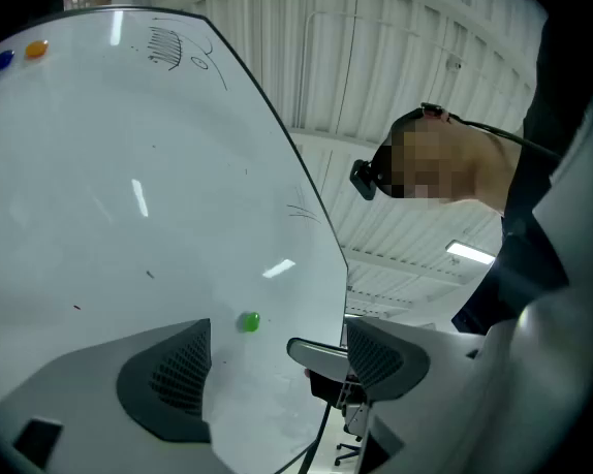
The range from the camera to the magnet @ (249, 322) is 19.8cm.
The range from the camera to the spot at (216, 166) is 19.3cm.
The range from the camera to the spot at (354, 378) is 13.2cm.
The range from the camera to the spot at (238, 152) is 23.4cm.
